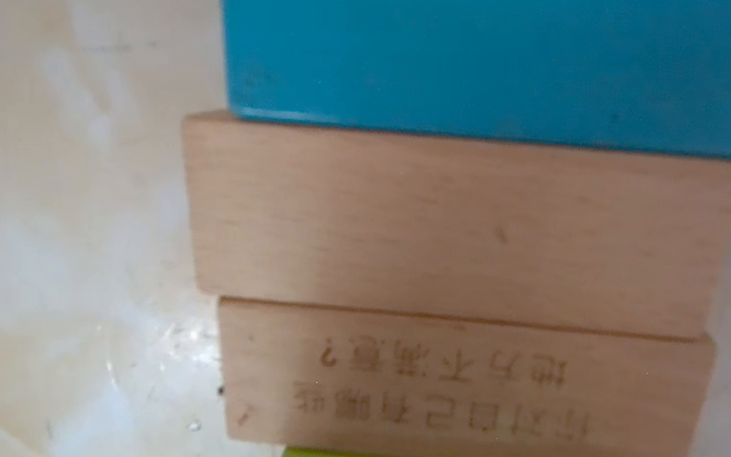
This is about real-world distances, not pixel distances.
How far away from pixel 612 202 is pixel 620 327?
0.017 m

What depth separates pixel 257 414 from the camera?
0.264ft

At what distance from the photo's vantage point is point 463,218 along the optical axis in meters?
0.065

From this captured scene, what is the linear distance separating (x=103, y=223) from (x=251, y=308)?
0.037m

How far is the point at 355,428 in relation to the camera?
7.7cm

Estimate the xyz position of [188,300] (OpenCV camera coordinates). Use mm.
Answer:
(-32, 13, 97)

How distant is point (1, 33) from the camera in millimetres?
91

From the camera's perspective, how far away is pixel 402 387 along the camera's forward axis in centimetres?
7.4

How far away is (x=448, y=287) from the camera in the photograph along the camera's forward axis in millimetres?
68

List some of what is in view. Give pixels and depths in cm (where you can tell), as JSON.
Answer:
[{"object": "plain wood brick", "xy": [458, 224], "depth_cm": 6.6}, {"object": "engraved wood brick", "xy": [467, 390], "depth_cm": 7.1}, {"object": "blue brick", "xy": [596, 11]}]

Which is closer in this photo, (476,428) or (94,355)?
(476,428)

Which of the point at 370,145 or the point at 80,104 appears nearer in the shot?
the point at 370,145

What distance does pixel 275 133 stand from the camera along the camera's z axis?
6.8 cm

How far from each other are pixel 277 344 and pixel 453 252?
30 millimetres

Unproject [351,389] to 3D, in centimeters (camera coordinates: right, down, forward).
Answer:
(-0.2, 2.3, 7.6)

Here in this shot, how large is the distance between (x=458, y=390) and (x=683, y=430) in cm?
3.5

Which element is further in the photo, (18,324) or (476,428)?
(18,324)

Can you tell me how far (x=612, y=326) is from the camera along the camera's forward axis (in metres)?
0.064
